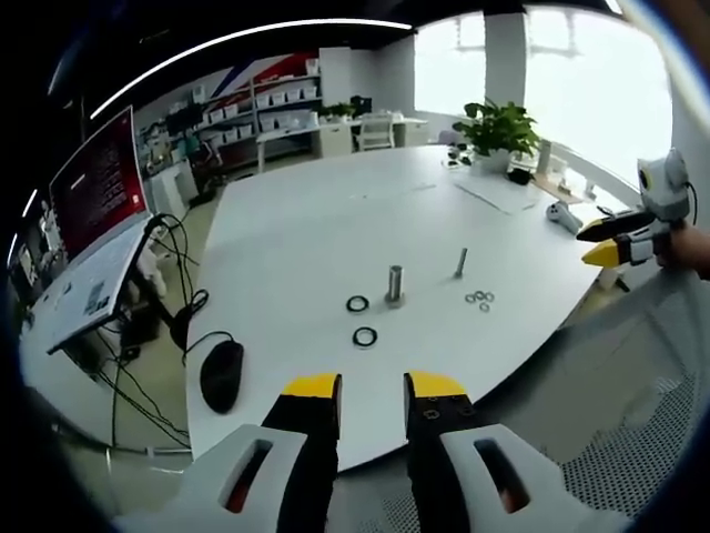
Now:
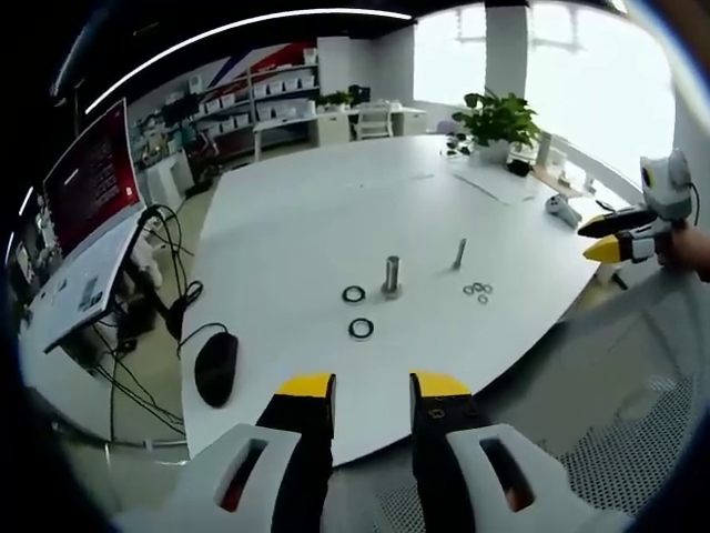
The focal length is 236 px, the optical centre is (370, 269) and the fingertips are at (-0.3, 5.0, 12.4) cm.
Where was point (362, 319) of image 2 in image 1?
[365, 328]
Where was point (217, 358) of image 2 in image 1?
[223, 364]
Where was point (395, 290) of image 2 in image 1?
[398, 299]
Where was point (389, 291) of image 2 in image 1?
[393, 300]
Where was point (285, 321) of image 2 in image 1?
[290, 330]
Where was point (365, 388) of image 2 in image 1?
[368, 395]
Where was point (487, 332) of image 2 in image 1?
[489, 339]
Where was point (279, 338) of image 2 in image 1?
[283, 346]
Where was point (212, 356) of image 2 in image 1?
[217, 363]
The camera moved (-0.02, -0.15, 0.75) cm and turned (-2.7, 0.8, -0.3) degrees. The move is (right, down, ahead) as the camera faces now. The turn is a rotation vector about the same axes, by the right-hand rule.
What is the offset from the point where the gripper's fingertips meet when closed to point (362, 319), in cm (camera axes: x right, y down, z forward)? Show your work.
Same point in image 1: (365, 328)
Lens distortion: small
Corrected for the turn = (365, 328) rotated by (2.7, -0.8, 0.3) degrees = (361, 316)
Shift in y = 316 - 319 = -3 px, too small to triangulate
Estimated depth ≈ 33.5 cm
Right of the camera = (x - centre x) × depth / focal length = (362 - 370) × 33.5 / 236 = -1.1 cm
Down from the camera = (y - centre y) × depth / focal length = (319 - 269) × 33.5 / 236 = 7.1 cm
Offset = (right, down, depth) - fingertips = (-1.1, 7.1, 33.5) - (-0.3, 5.0, 12.4) = (-0.8, 2.1, 21.1) cm
Between the fingers? no
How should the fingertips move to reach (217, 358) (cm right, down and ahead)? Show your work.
Same point in image 1: (223, 364)
Lens distortion: too large to triangulate
Estimated depth ≈ 26.0 cm
Right of the camera ≈ -21.1 cm
Down from the camera ≈ 12.2 cm
Offset = (right, down, depth) - fingertips = (-21.1, 12.2, 26.0) - (-0.3, 5.0, 12.4) = (-20.8, 7.2, 13.6) cm
Between the fingers? no
